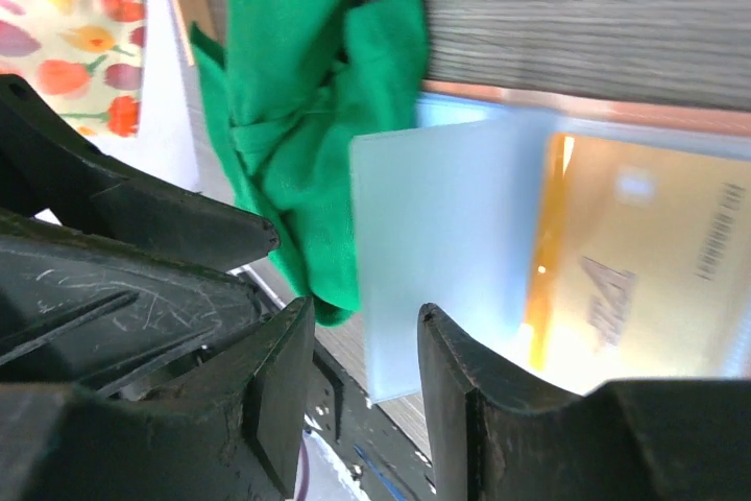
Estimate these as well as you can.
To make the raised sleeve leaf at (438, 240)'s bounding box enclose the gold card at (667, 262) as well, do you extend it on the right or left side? right
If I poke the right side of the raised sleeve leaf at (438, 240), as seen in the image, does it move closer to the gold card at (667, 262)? no
